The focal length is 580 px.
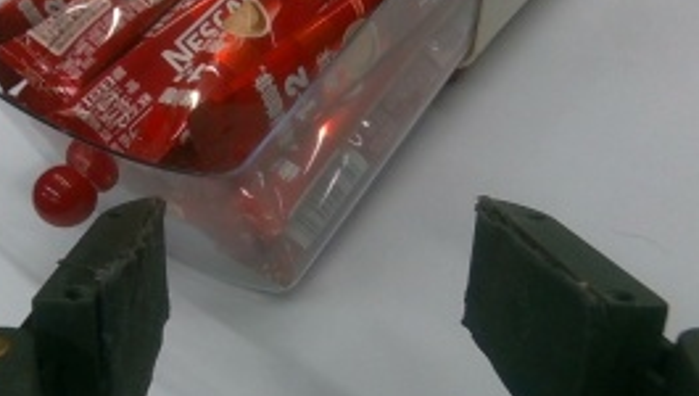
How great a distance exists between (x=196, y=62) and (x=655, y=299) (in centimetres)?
11.8

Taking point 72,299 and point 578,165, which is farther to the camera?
point 578,165

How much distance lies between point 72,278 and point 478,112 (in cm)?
17.5

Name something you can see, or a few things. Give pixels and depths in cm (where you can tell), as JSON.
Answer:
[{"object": "clear drawer", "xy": [328, 199]}, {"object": "little red ball knob", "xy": [64, 196], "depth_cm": 14.5}]

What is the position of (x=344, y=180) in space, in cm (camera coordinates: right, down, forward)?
(-0.2, -0.5, 16.7)

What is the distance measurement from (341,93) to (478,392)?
82 mm

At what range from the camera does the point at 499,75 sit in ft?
0.766

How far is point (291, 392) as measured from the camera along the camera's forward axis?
14.7 cm

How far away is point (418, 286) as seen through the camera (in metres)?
0.168

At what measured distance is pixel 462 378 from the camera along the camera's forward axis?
0.492ft

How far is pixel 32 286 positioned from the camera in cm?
16.7

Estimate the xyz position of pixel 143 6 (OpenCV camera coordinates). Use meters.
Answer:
(-0.066, -0.062, 0.176)

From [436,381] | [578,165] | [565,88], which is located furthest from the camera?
[565,88]

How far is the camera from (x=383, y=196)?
0.191 metres

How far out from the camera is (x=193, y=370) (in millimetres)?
150

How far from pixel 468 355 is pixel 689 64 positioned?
0.508 feet

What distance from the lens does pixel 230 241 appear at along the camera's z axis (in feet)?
0.488

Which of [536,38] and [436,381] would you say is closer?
[436,381]
